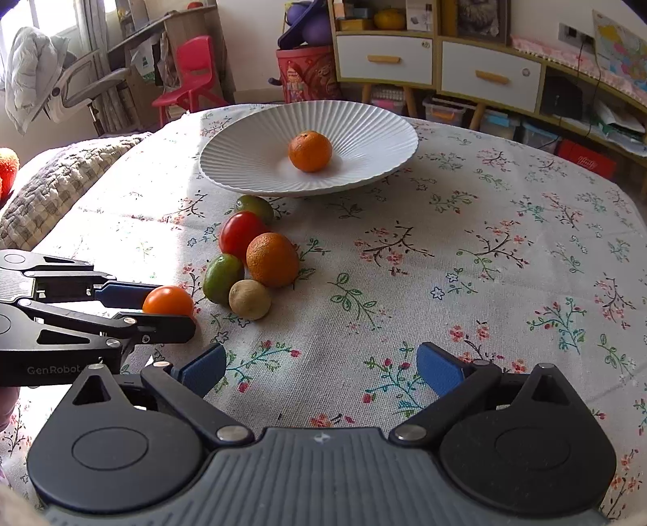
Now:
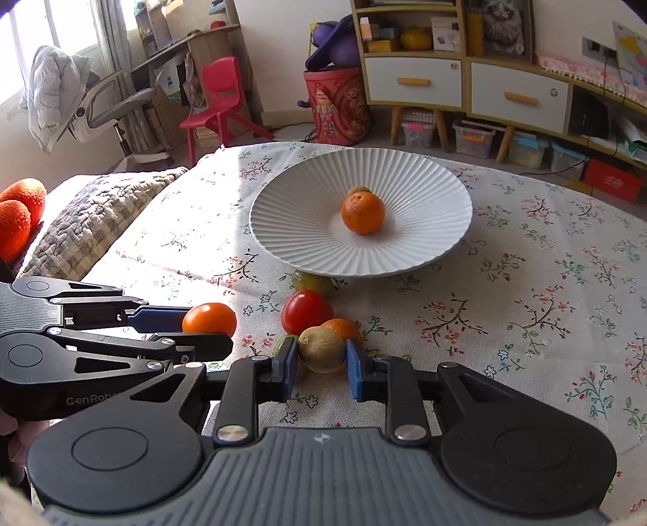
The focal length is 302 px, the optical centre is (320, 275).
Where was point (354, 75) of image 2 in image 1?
[325, 53]
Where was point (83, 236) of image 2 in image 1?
[50, 196]
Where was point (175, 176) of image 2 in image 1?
[140, 139]
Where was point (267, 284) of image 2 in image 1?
[212, 218]
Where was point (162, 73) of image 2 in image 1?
[137, 53]
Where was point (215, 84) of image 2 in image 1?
[189, 63]
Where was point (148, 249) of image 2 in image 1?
[108, 201]
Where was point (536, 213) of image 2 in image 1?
[493, 162]
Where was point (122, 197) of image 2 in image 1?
[89, 159]
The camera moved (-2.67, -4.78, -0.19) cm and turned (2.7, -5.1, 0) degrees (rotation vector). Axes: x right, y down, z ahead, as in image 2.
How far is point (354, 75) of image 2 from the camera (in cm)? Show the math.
In image 1: (325, 53)
Lens distortion: too large to triangulate
Depth by eye ≈ 101.7 cm
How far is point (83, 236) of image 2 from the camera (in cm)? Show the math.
In image 1: (50, 196)
Lens distortion: too large to triangulate
Depth by eye ≈ 36.3 cm
